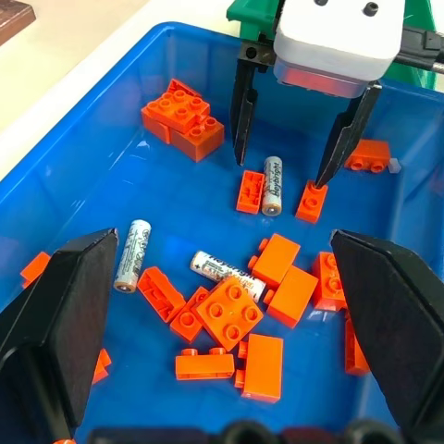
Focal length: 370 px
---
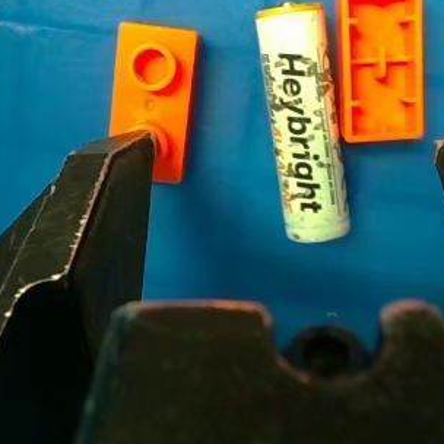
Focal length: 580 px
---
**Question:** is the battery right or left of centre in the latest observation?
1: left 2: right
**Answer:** 2

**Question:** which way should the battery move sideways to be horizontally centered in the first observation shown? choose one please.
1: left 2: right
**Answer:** 2

